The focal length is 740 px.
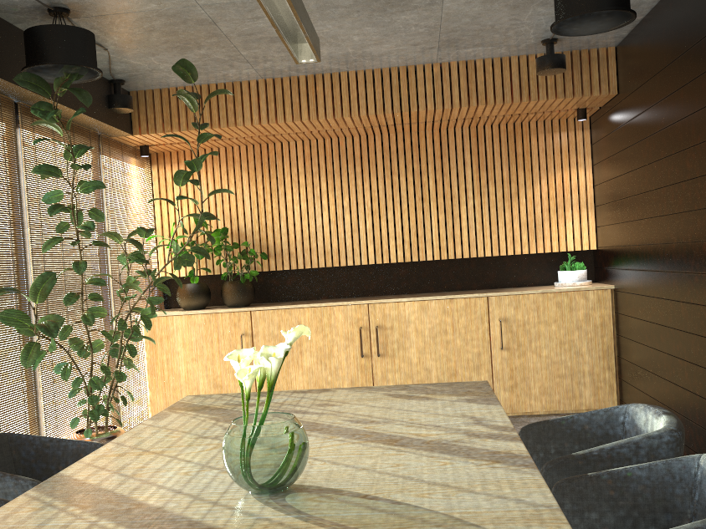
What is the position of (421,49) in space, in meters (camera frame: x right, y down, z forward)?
(0.60, -1.88, 6.56)

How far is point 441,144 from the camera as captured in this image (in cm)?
837

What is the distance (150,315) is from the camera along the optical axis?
6309 millimetres

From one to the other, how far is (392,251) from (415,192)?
0.74 m

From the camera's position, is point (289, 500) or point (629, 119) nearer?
point (289, 500)

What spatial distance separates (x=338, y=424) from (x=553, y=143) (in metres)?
5.59

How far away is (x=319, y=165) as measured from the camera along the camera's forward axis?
8285 mm

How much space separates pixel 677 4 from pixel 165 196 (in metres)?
5.52

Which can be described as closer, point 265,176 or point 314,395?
point 314,395

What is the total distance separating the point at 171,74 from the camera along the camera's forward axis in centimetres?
681

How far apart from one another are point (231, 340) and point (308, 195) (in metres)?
1.83

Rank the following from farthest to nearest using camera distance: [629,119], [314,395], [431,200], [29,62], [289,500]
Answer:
[431,200] → [629,119] → [29,62] → [314,395] → [289,500]

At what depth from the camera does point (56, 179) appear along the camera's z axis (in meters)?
6.21

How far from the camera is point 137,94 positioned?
24.1 ft

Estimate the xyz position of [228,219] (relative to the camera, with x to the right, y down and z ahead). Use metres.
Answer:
(-1.40, -0.51, 8.38)

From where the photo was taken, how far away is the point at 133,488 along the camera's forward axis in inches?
102

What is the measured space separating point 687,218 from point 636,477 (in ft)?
10.6

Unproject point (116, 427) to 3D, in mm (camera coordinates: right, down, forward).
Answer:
(-1998, 1379, 6215)

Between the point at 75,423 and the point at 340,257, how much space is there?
3.59m

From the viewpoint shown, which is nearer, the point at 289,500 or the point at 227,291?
the point at 289,500

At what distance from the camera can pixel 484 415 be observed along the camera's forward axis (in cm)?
341

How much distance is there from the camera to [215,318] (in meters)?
7.79

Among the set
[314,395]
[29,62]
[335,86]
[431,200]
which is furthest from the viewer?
[431,200]
